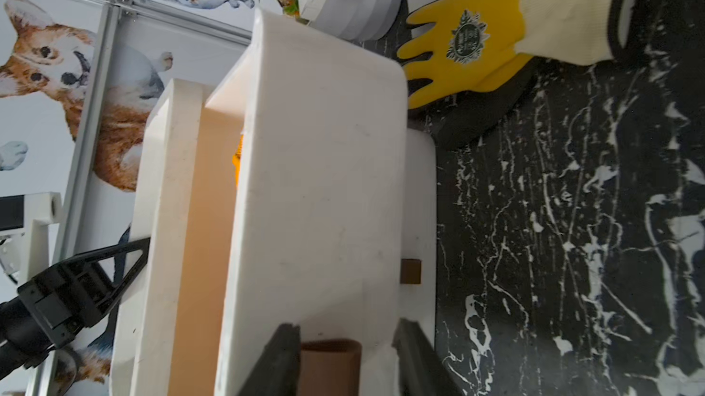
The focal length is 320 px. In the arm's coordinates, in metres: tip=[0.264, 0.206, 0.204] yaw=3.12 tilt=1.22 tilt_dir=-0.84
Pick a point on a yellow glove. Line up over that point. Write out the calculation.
Yellow glove: at (554, 10)
Where the gripper would land: (651, 305)
Gap right in the image ≈ -0.006 m
Gap up in the image ≈ 0.180 m
Image right, in the arm's axes = (cos(yaw), sin(yaw)) = (cos(3.12), sin(3.12)) = (-1.000, 0.022)
Image up, in the arm's axes = (-sin(yaw), cos(yaw)) = (-0.022, -1.000)
Move = gap right × image right + gap up × image up = -0.006 × (-1.000, 0.022) + 0.180 × (-0.022, -1.000) = (0.002, -0.180) m
Target = tip + move = (0.264, 0.206) + (0.002, -0.180) = (0.266, 0.026) m
Length of the move = √(0.002² + (-0.180)²) = 0.180 m
Lined up before the move (within 0.02 m)? 0.180 ≥ 0.02, so no
